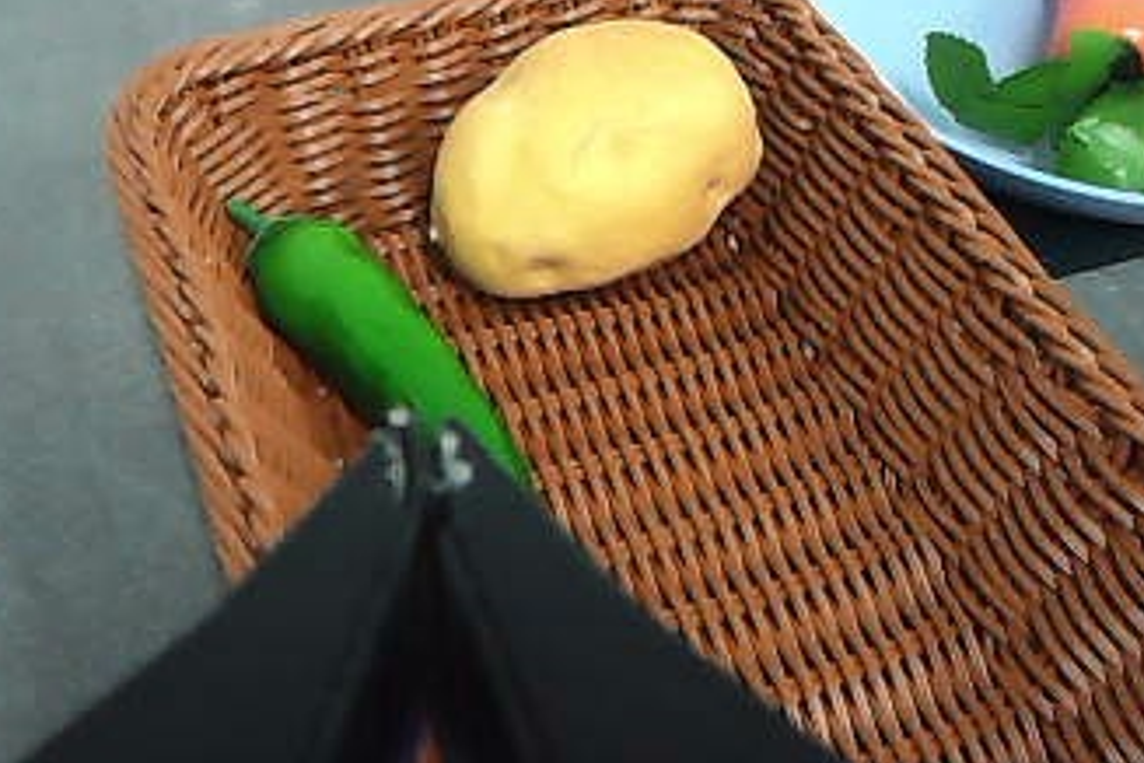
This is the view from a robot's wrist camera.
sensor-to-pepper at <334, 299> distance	38.4 centimetres
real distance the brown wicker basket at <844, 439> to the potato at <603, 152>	9.3 centimetres
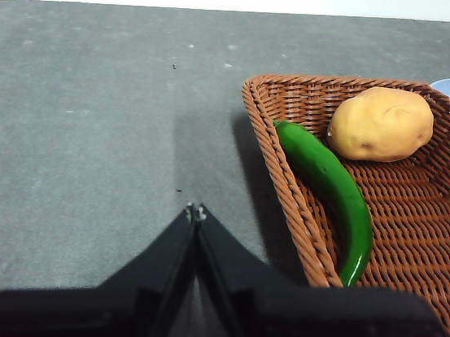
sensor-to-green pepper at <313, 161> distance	29.1 centimetres
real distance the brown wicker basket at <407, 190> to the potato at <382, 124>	6.0 centimetres
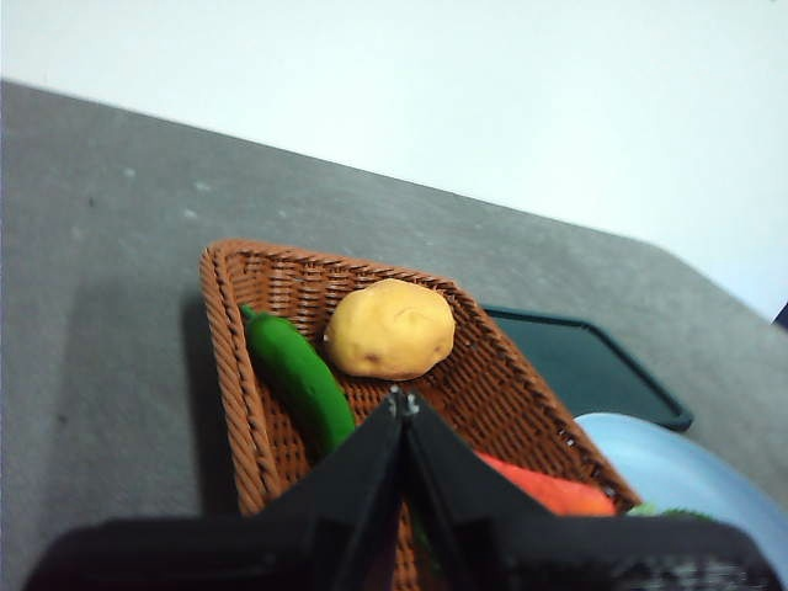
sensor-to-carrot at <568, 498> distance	25.4 centimetres
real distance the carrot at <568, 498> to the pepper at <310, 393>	13.5 centimetres
